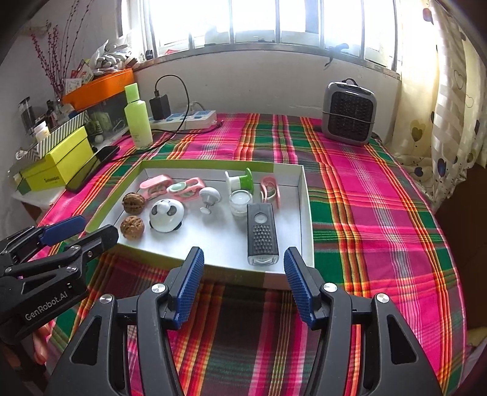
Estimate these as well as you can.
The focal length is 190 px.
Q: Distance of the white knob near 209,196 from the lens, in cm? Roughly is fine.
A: 22 centimeters
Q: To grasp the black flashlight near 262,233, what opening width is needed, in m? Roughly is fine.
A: 0.03 meters
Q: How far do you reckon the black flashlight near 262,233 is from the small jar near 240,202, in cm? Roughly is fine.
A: 5 centimeters
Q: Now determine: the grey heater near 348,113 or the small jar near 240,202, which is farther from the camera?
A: the grey heater
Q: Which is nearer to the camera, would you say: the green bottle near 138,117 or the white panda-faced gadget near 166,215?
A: the white panda-faced gadget
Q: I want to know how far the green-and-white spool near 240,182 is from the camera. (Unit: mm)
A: 225 millimeters
